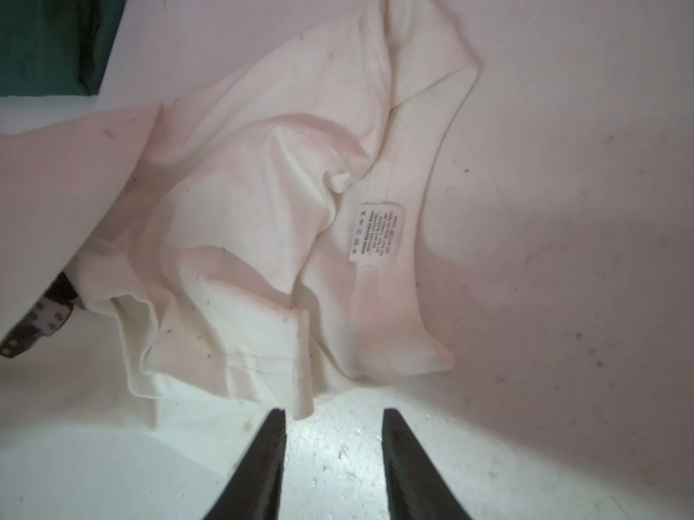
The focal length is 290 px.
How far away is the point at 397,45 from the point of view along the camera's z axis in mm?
158

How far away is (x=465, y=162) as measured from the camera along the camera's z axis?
0.14m

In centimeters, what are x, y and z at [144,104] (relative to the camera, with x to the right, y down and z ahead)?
(-16.9, -12.2, 23.2)

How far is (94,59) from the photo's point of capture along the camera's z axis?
0.828 ft

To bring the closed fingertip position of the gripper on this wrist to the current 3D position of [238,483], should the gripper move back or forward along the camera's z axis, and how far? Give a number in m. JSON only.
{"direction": "back", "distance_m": 0.031}

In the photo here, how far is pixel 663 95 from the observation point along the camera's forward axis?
12.1cm

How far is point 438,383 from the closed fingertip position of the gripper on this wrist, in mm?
64

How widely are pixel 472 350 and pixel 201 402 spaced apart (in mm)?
143

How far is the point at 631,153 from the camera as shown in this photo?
0.12m

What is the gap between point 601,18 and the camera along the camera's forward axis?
0.13 metres

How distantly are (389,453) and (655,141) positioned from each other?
0.484ft

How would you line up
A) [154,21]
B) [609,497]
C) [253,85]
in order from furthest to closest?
[154,21]
[253,85]
[609,497]

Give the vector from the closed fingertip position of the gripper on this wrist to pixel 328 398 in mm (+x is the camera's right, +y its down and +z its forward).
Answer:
(-3, 15, 52)

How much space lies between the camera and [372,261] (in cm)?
14.8

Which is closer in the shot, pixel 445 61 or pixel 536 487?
pixel 536 487

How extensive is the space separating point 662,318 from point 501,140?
0.288ft

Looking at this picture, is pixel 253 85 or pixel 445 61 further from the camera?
pixel 253 85

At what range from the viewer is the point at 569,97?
0.430 feet

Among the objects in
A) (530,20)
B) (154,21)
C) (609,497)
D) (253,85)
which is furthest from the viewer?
(154,21)

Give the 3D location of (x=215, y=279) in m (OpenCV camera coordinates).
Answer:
(-0.071, 0.010, 0.153)

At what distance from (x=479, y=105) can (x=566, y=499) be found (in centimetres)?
15.8

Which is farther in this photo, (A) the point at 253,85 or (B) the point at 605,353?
(A) the point at 253,85

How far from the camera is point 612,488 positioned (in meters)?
0.11

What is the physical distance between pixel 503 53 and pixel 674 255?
105 mm

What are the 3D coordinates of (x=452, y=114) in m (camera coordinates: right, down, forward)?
(0.051, -0.067, 0.146)

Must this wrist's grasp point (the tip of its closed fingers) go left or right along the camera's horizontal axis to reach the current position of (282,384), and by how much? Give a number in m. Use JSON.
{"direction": "left", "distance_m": 0.026}

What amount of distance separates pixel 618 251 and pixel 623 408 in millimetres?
55
